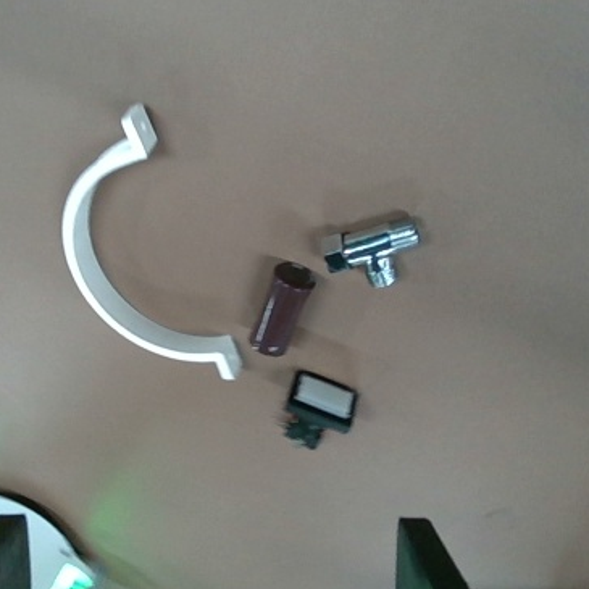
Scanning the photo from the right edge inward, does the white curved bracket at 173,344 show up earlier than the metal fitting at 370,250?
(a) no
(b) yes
a
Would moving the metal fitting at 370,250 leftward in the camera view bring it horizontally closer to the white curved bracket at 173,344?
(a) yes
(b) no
a
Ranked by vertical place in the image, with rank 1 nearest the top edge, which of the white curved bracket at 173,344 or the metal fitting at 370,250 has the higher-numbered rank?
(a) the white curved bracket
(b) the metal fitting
a
